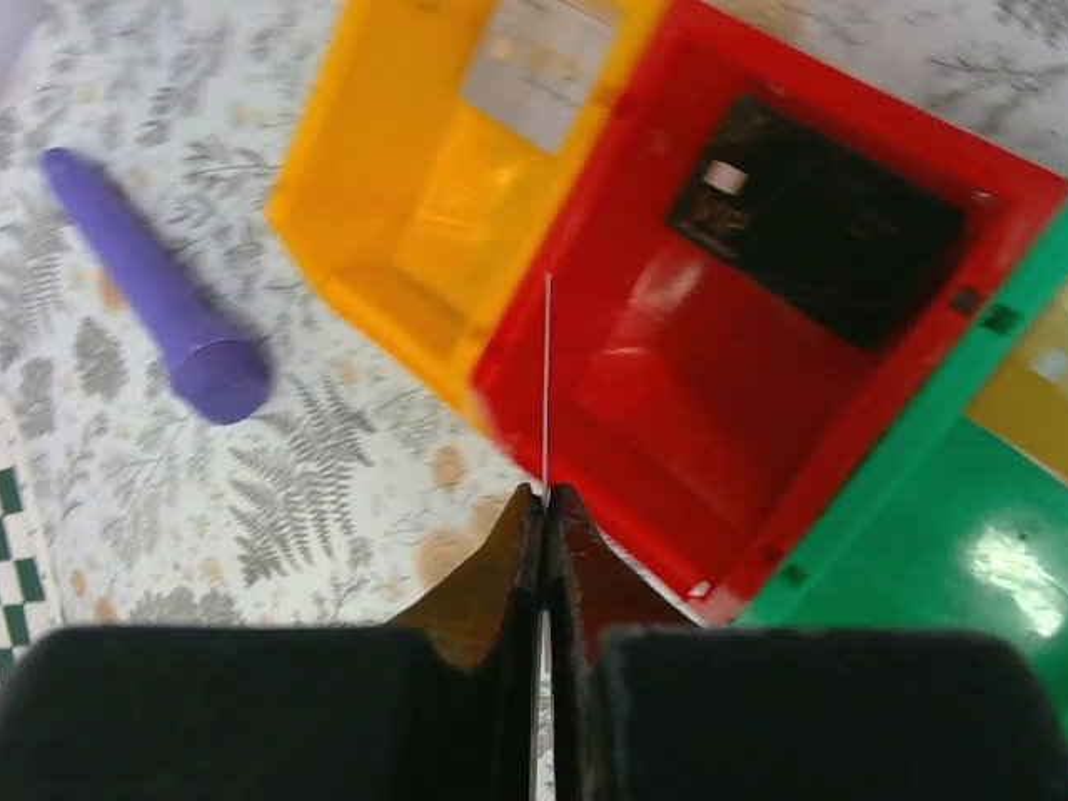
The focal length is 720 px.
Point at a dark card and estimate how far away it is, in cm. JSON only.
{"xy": [791, 207], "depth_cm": 25.3}
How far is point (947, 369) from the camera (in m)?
0.188
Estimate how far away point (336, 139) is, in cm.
29.1
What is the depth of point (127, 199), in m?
0.463
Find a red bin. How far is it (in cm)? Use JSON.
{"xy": [743, 359], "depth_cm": 28.7}
